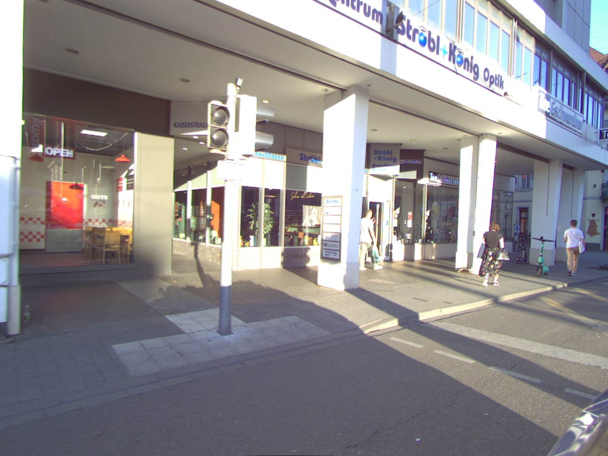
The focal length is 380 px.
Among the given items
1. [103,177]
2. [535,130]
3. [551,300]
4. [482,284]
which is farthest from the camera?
[103,177]

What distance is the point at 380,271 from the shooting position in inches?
441

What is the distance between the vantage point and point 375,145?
13.5 metres

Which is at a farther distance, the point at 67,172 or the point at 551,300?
the point at 67,172

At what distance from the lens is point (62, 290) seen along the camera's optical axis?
674 centimetres

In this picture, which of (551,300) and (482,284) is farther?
(482,284)

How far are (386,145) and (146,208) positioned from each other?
8477 millimetres

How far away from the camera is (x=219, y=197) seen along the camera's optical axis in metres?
12.8

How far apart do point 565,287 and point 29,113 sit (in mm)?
12408

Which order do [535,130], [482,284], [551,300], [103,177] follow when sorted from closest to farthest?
[551,300]
[482,284]
[535,130]
[103,177]

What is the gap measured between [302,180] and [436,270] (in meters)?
4.88

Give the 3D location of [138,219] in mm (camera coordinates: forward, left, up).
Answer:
(8519, 3793, 194)

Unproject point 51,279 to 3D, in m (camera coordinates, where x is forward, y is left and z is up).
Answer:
(7.50, 5.13, -1.00)

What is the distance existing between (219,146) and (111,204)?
944 cm

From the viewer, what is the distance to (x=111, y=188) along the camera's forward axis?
12475 millimetres

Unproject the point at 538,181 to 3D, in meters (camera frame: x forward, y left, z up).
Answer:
(15.94, -9.69, 1.84)

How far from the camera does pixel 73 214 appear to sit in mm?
11766

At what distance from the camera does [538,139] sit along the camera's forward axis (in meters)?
12.6

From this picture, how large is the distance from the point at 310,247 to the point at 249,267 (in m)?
2.28

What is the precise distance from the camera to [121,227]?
36.0 ft

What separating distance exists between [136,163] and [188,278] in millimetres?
2759

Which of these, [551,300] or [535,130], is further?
[535,130]

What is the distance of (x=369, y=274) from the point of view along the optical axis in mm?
10239
